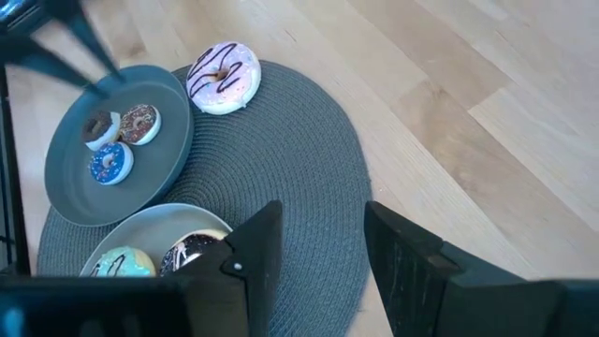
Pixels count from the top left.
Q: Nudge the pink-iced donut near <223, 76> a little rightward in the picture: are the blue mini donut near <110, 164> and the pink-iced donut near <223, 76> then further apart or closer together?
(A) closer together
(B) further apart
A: (B)
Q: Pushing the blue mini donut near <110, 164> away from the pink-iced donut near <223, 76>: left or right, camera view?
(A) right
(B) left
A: (B)
